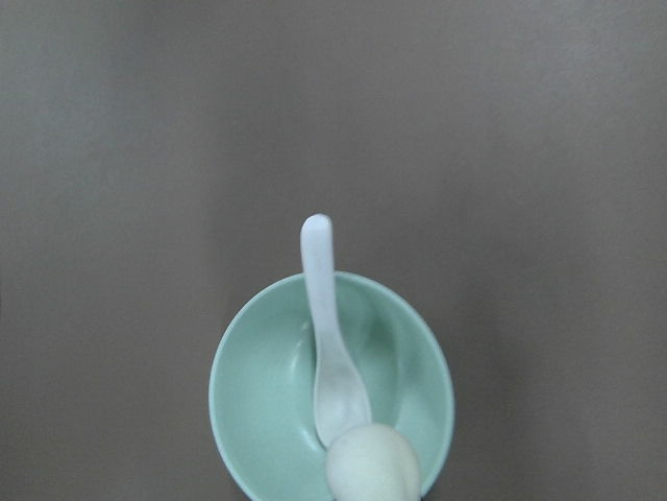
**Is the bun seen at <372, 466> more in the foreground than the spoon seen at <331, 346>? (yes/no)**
yes

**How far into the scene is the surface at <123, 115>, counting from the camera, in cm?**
Approximately 39.4 cm.

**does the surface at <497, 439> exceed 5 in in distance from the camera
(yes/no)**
yes

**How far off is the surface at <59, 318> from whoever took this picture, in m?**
Roughly 0.381 m.

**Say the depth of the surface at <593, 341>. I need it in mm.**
About 271 mm.

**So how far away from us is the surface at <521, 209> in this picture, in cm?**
Maybe 29.4 cm.

